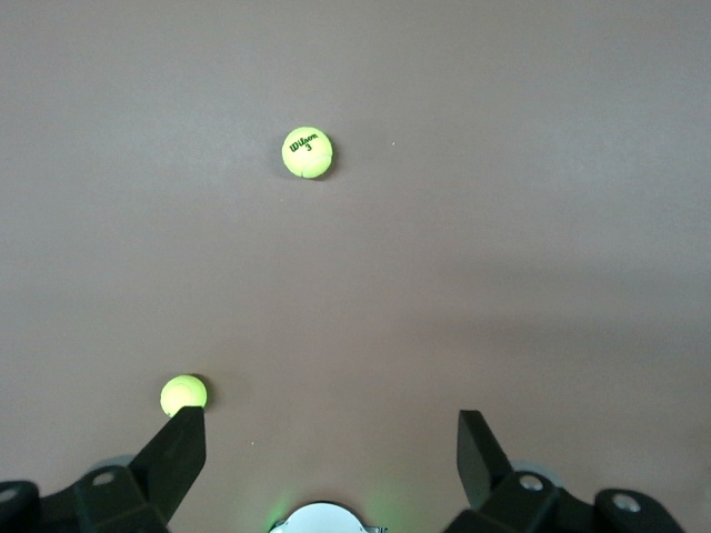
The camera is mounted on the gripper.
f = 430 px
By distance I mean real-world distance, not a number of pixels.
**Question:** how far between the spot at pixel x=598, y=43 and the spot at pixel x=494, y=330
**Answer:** 433 millimeters

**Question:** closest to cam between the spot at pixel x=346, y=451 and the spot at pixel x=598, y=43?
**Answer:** The spot at pixel x=598, y=43

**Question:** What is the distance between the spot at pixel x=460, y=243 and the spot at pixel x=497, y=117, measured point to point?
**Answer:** 188 millimeters

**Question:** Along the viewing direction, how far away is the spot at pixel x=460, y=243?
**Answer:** 647 millimeters

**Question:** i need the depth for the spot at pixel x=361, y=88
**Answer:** 611 millimeters

